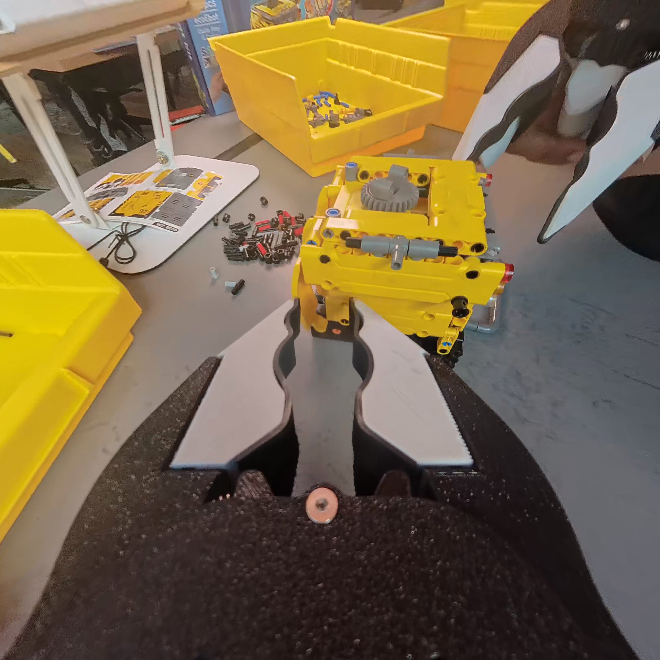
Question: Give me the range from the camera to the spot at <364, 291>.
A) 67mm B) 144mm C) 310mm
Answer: B)

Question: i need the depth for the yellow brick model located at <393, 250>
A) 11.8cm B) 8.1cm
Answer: A)

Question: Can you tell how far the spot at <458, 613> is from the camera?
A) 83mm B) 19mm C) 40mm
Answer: C)

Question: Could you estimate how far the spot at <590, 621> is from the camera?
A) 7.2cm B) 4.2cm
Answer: B)

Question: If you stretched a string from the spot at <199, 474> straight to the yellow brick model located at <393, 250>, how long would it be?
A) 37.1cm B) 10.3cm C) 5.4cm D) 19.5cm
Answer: B)

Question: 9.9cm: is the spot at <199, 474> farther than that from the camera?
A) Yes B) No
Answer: B)

